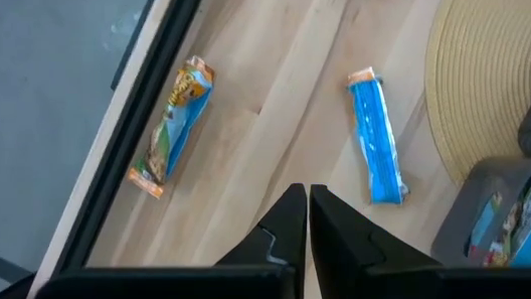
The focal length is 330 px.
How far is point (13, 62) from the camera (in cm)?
118.5
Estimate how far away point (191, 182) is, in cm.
32.1
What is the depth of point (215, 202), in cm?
32.1
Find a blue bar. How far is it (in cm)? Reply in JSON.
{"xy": [375, 138], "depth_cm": 28.7}
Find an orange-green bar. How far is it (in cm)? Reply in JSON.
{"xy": [172, 127], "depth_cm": 29.4}
